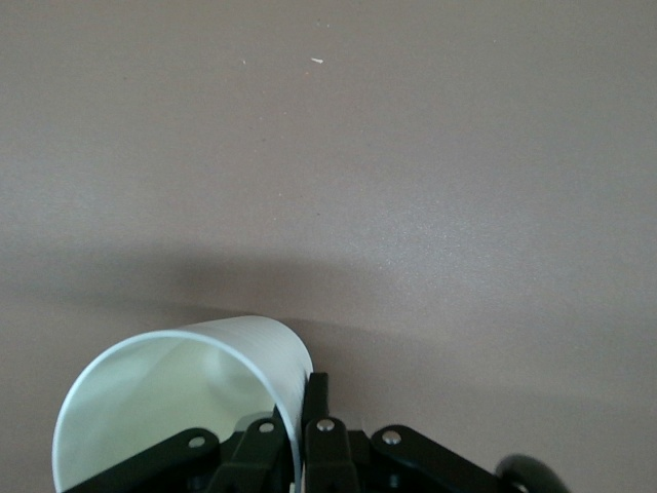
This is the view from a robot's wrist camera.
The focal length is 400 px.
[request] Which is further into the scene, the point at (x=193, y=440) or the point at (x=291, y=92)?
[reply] the point at (x=291, y=92)
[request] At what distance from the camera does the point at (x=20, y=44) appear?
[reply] 8.2 in
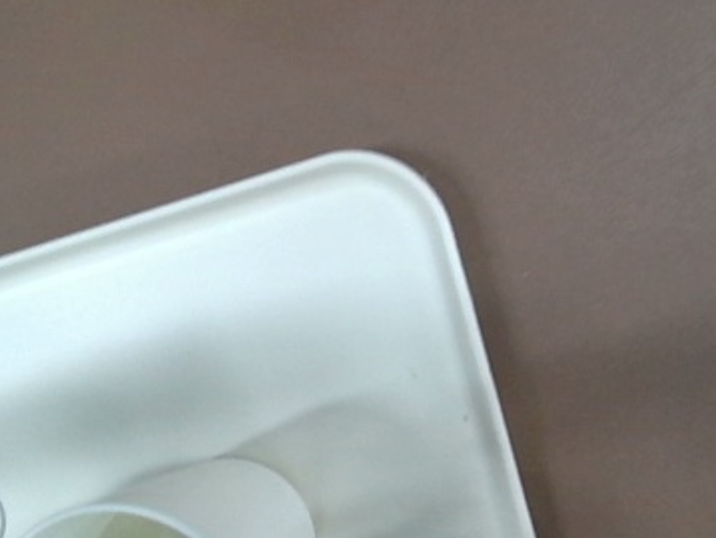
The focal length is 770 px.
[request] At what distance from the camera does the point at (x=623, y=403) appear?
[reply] 9.5 in
